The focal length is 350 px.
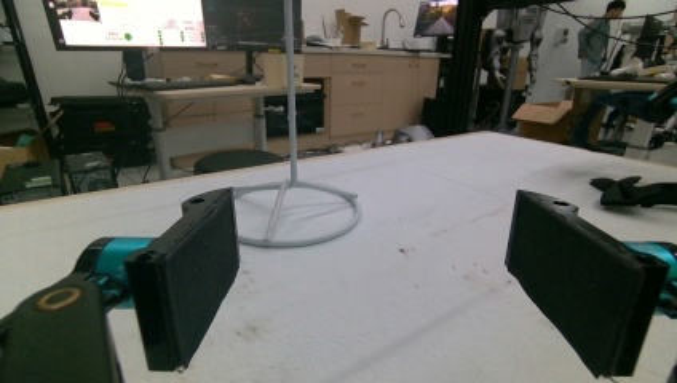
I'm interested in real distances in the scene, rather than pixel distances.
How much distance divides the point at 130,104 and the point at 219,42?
1030 mm

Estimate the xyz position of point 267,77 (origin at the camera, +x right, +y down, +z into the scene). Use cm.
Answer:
(-33.5, -53.5, 162.6)

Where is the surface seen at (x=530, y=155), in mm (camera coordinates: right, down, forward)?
(297, -55, 533)

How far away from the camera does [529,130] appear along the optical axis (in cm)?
217.6

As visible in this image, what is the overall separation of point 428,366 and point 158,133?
5.746 feet

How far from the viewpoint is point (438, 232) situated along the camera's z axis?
0.291 metres

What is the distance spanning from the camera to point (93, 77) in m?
2.443

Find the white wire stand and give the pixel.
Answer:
(292, 208)

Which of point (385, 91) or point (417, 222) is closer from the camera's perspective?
point (417, 222)

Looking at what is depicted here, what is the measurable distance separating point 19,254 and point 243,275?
0.167 metres

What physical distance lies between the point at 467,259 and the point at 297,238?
0.423ft

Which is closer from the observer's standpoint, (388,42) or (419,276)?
(419,276)

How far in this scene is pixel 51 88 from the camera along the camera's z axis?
2.339 meters

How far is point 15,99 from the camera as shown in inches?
83.84

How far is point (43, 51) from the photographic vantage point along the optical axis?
7.451 ft

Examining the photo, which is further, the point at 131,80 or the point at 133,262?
the point at 131,80

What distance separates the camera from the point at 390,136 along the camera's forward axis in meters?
3.405

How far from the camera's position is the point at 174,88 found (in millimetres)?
1382
